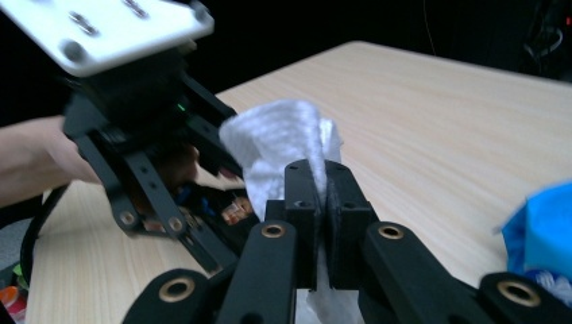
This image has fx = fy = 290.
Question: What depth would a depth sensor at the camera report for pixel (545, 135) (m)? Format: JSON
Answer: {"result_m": 0.294}

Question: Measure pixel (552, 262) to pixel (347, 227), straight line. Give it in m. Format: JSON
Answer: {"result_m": 0.148}

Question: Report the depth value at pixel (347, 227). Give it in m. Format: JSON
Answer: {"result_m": 0.076}

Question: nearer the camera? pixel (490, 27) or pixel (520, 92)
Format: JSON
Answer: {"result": "pixel (520, 92)"}

